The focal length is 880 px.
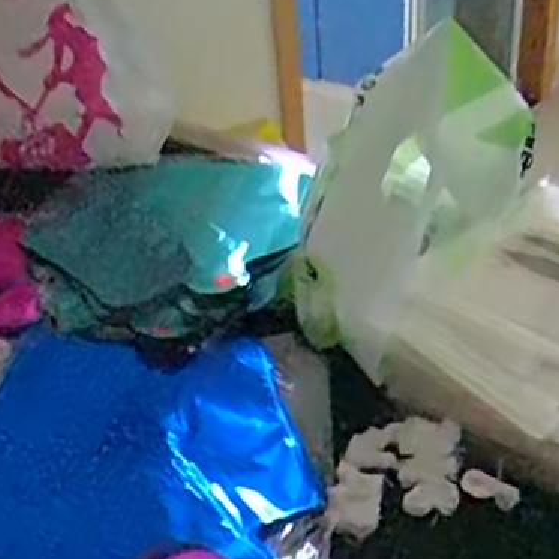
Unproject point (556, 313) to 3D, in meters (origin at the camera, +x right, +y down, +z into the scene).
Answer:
(0.181, 0.023, 0.570)

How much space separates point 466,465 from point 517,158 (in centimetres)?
27.8

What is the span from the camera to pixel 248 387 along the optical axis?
60.4cm

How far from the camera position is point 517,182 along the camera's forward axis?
69.1 cm

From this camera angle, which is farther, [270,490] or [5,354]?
[5,354]

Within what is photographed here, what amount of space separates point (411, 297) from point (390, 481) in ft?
0.41

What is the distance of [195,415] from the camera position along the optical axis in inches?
22.99

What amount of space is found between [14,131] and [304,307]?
374mm

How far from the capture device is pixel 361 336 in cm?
57.3

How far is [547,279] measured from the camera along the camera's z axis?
0.60 meters

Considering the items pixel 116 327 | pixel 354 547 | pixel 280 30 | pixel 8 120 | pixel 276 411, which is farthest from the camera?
pixel 280 30

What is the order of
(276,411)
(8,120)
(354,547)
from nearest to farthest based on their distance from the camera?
(354,547) < (276,411) < (8,120)

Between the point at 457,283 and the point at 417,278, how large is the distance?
28mm

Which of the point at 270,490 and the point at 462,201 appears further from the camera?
the point at 462,201

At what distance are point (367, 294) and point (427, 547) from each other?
165 millimetres

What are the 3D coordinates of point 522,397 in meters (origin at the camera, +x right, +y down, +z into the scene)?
(0.140, 0.069, 0.506)

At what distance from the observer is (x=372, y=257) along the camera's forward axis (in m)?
0.61

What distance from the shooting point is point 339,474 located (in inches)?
21.13

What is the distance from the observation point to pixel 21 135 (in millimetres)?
846

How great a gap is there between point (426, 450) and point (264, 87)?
1302mm

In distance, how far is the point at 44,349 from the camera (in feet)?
2.08

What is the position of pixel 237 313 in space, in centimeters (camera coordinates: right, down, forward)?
(-3.1, 2.5, 65.6)

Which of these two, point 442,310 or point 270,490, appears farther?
point 442,310
